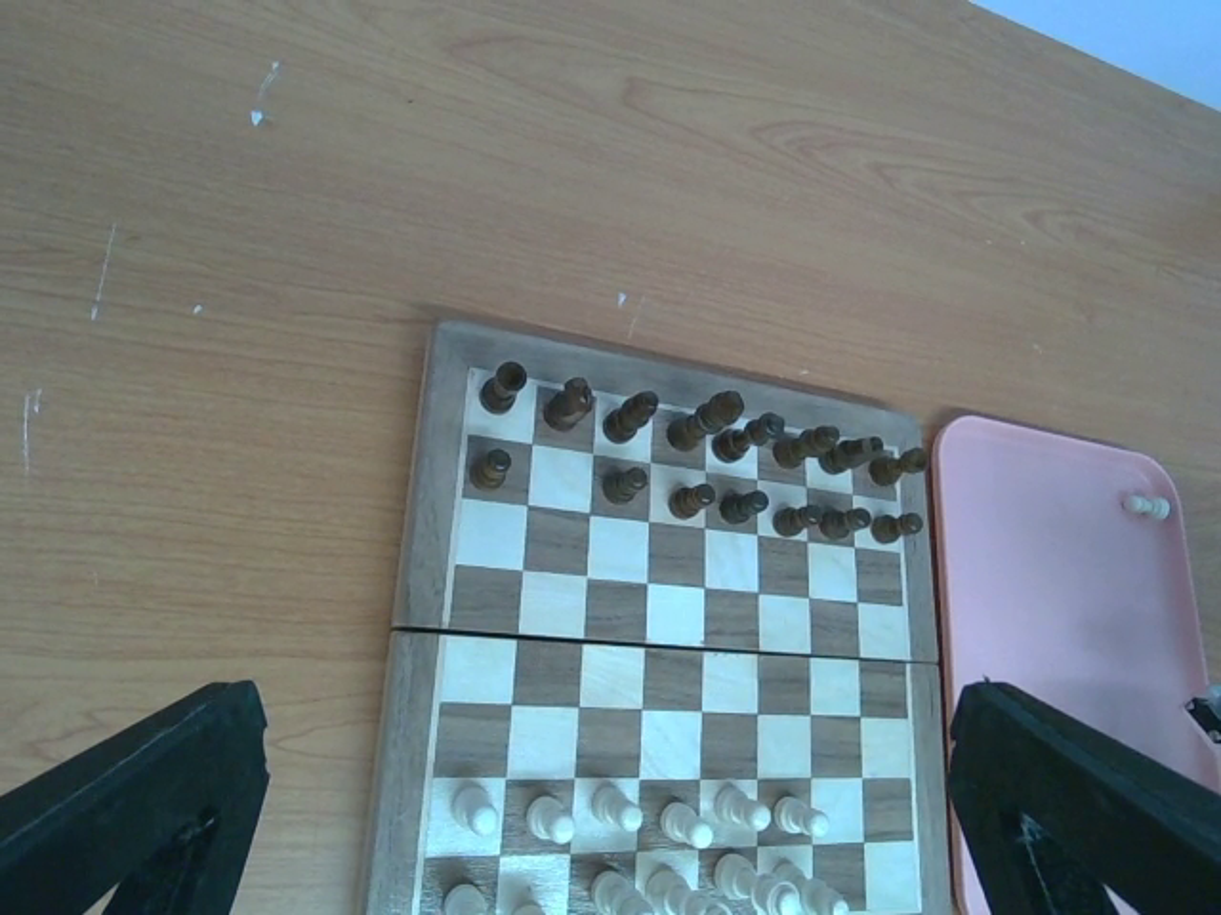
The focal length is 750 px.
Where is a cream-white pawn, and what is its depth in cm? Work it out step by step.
Location: (683, 828)
Edge pixels: (664, 809), (707, 847)
Span in pixels = sqrt((707 - 664)^2 + (847 - 809)^2) = 57 px
Actual span: about 2.4 cm
Distance = focal length * actual span / span in pixels = 750 * 2.4 / 57 = 31.6 cm
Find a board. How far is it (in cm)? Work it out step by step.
Location: (582, 639)
Edge pixels: (657, 863), (662, 364)
Span in pixels = sqrt((662 - 657)^2 + (863 - 364)^2) = 499 px
Actual span: about 23.6 cm
Distance = focal length * actual span / span in pixels = 750 * 23.6 / 499 = 35.5 cm
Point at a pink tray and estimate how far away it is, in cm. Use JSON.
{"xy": [1065, 589], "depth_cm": 48.2}
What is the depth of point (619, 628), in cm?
34.6
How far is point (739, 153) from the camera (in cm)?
47.6
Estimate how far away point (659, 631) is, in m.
0.352
